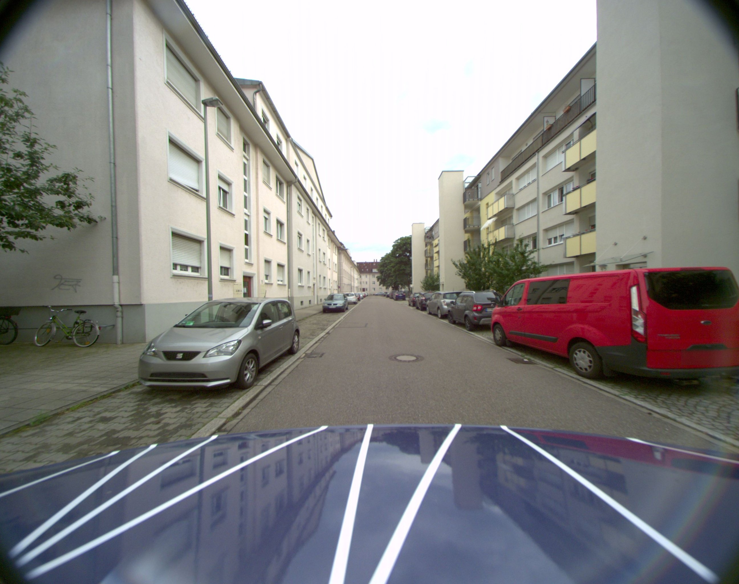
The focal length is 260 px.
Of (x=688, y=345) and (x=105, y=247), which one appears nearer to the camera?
(x=688, y=345)

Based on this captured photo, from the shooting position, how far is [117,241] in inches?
281

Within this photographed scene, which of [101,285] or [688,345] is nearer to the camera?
[688,345]

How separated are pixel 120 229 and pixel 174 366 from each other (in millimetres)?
6024

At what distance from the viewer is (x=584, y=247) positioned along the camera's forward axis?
14.9m

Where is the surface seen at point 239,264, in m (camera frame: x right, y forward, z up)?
(-6.40, 12.60, 1.48)

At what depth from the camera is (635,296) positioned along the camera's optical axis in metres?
3.92

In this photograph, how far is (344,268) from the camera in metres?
54.3

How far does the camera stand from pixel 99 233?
7.14m

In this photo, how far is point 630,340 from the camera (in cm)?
391

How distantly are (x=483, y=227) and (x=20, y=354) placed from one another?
3034 cm

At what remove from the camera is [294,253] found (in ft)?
66.3

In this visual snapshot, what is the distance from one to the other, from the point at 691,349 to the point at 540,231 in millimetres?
19229

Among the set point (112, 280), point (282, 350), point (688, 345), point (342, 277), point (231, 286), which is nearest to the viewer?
point (688, 345)

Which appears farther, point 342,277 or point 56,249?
point 342,277

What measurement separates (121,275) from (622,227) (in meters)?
16.1

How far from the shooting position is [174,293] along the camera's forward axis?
8.52 meters

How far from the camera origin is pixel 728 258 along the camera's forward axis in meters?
8.02

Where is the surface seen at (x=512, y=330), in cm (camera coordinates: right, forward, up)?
(373, 684, -94)

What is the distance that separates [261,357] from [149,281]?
18.1 feet

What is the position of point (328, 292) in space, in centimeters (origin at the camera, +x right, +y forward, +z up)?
(-576, 3535, 36)

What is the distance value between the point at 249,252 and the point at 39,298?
783 cm

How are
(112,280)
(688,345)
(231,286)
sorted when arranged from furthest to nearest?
(231,286), (112,280), (688,345)
